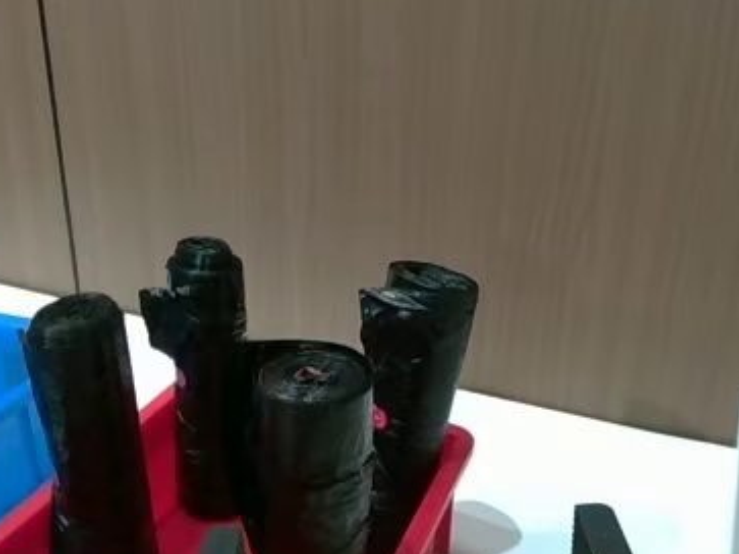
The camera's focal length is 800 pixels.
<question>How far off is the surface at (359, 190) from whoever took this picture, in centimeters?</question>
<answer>59.1 centimeters.</answer>
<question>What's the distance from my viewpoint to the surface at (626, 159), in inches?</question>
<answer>20.0 inches.</answer>
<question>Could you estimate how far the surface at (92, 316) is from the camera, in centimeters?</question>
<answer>33.2 centimeters.</answer>
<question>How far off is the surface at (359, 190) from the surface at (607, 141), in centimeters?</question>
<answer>18.1 centimeters.</answer>
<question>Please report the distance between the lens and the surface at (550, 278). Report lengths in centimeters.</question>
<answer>55.6 centimeters.</answer>
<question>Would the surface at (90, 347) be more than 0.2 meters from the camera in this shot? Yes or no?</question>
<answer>Yes.</answer>
